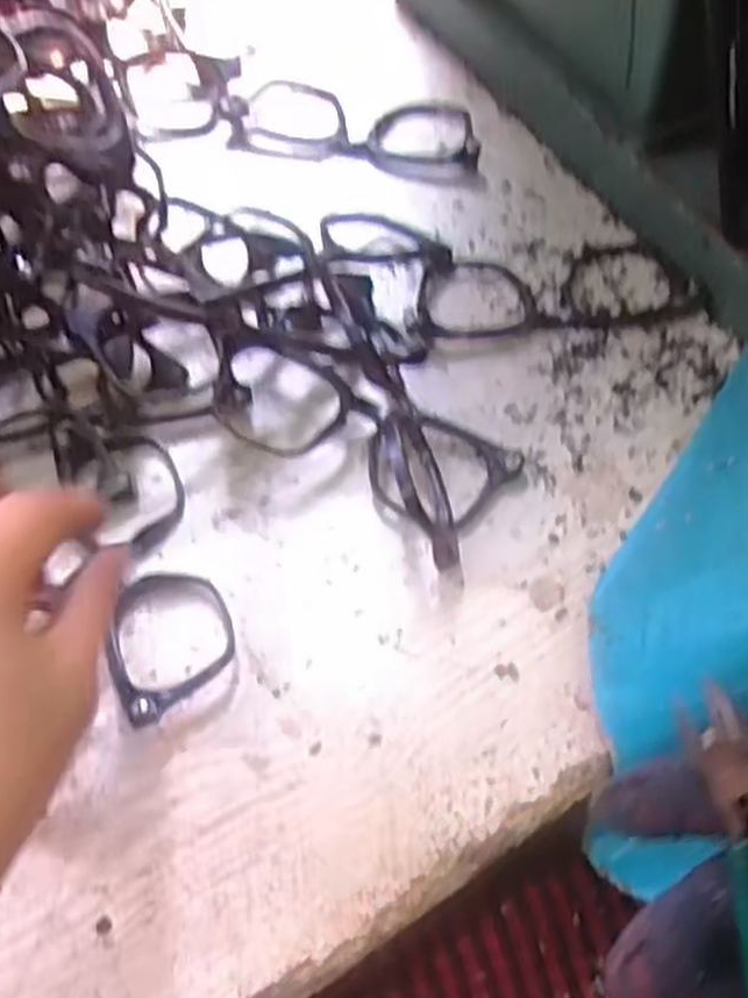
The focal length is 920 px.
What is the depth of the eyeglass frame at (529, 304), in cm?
47.2
